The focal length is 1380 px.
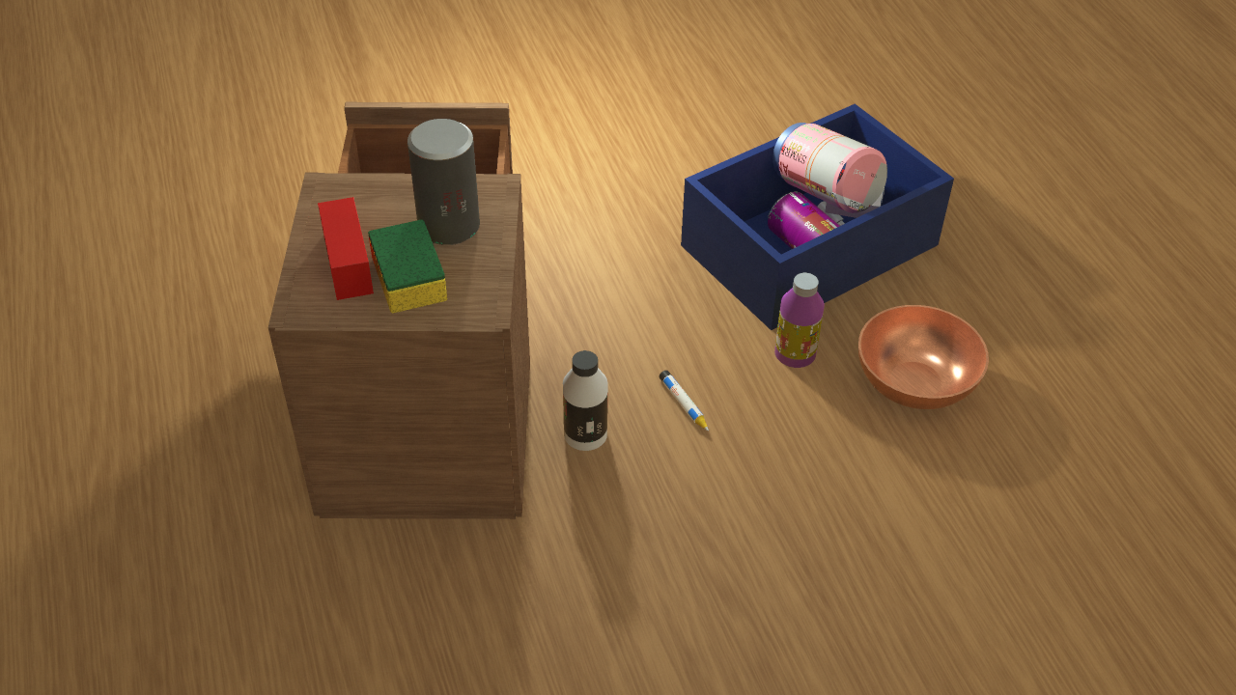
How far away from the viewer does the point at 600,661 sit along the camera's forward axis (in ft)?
4.833

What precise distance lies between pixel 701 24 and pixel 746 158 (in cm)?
52.1

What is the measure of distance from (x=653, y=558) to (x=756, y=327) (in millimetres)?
395

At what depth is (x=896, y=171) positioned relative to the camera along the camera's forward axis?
1929mm

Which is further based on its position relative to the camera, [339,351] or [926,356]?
[926,356]

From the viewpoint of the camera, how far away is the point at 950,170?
2053 mm

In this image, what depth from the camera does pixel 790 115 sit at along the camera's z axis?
2142mm

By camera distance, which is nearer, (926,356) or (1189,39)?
(926,356)

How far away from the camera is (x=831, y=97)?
85.60 inches

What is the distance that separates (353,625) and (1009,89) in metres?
1.346

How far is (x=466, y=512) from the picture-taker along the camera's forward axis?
1592mm

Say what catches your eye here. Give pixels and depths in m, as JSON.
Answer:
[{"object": "block", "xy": [346, 248], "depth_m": 1.394}, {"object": "marker", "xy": [683, 399], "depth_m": 1.714}]

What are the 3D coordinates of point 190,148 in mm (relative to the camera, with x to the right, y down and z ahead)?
(-638, -298, 2069)

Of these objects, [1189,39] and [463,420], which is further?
[1189,39]

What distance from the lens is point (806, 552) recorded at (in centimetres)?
157.4

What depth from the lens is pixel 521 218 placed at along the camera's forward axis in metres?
1.576

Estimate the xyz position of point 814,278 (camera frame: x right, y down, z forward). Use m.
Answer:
(0.242, -0.085, 1.702)

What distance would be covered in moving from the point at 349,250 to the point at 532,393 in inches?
16.22
